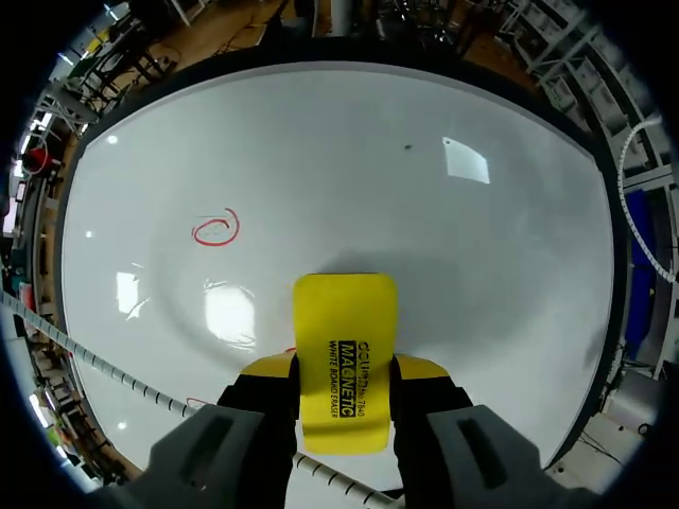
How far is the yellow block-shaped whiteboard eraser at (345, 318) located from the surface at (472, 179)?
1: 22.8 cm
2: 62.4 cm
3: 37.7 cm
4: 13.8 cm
4
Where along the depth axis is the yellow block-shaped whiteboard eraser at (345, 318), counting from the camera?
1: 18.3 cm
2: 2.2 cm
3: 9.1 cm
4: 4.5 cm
3
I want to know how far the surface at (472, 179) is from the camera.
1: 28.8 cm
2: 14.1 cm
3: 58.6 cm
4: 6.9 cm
2
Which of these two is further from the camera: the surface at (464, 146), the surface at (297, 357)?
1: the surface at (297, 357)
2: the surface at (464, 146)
2
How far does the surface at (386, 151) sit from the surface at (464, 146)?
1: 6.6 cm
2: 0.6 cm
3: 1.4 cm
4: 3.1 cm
1
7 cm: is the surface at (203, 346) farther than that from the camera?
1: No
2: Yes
2
